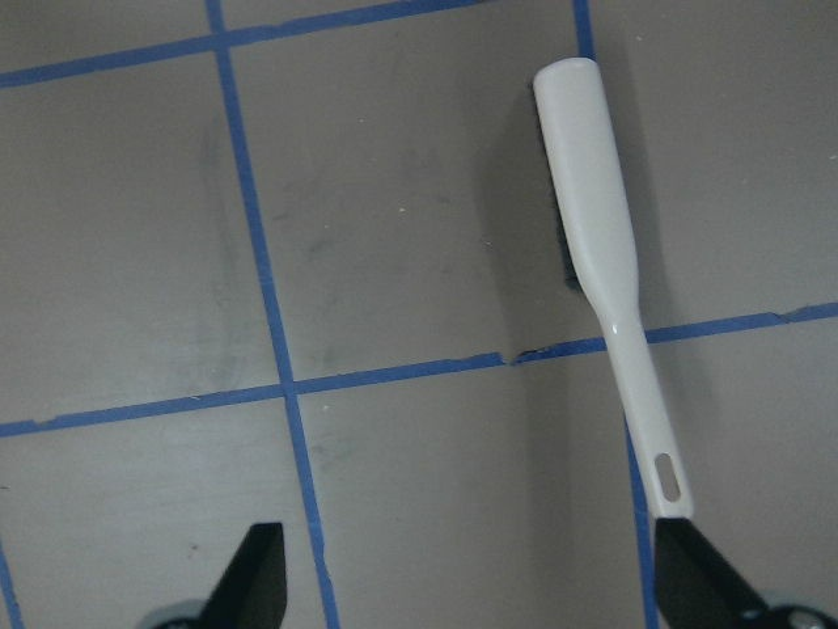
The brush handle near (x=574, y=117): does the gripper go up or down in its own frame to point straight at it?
For pointing at the brush handle near (x=574, y=117), the required vertical shift in the gripper's own frame is up.

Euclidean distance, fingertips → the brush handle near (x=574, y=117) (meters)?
From the fingertips, the distance to the brush handle near (x=574, y=117) comes to 0.268 meters.

